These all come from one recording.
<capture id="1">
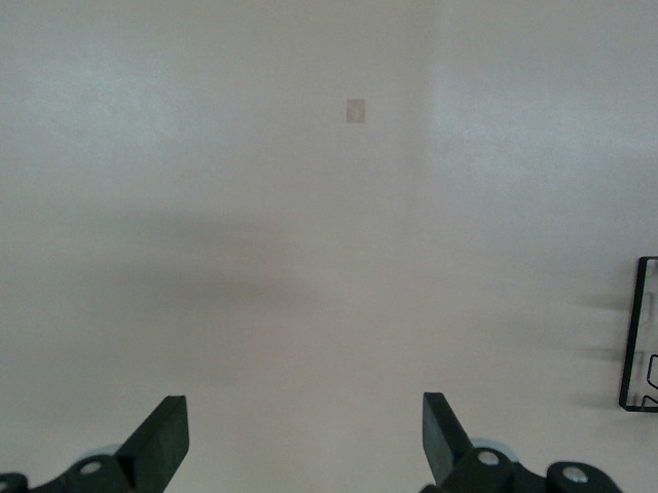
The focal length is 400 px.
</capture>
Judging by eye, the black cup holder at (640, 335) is 55.2 cm from the camera.
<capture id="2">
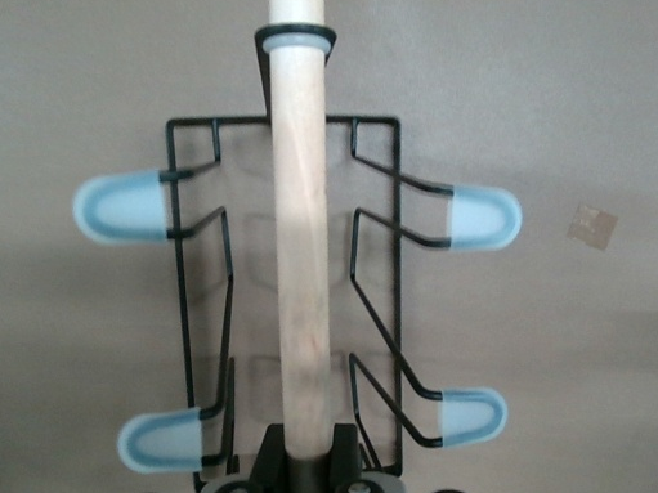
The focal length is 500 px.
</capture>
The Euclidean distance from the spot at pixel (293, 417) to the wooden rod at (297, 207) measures 5.7 cm.
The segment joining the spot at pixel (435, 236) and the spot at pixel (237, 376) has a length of 15.1 cm.
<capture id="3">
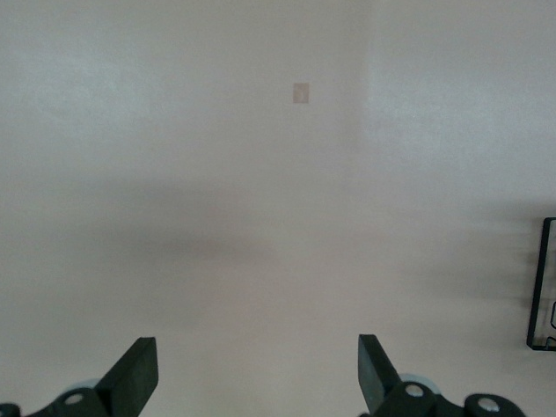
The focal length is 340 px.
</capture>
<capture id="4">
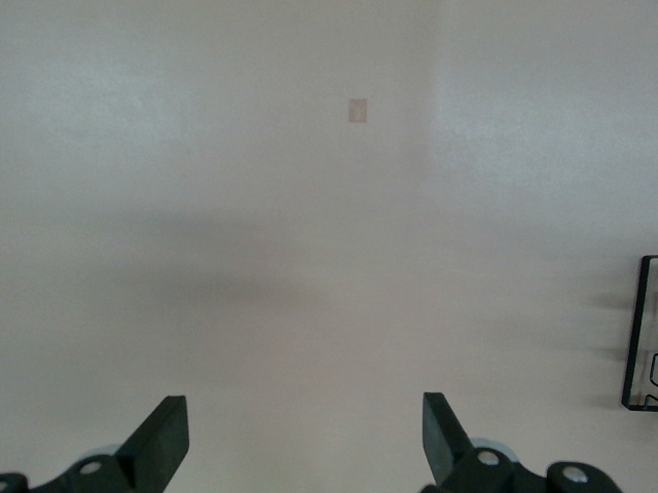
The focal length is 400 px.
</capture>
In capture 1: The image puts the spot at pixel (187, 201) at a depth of 55.5 cm.
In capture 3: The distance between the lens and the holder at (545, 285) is 54.6 cm.
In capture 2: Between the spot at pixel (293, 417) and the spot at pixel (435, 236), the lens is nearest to the spot at pixel (293, 417).
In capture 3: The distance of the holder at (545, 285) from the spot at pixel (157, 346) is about 66.9 cm.
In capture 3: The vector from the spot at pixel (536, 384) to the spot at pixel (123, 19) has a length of 90.5 cm.
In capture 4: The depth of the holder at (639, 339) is 55.2 cm.
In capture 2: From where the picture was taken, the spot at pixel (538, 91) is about 30.2 cm away.
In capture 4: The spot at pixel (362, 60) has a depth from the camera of 50.7 cm.
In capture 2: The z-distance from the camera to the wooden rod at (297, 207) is 12.6 cm.
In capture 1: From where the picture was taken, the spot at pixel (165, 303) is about 58.5 cm away.
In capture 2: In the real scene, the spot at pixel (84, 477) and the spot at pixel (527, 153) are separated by 34.3 cm, point to point.
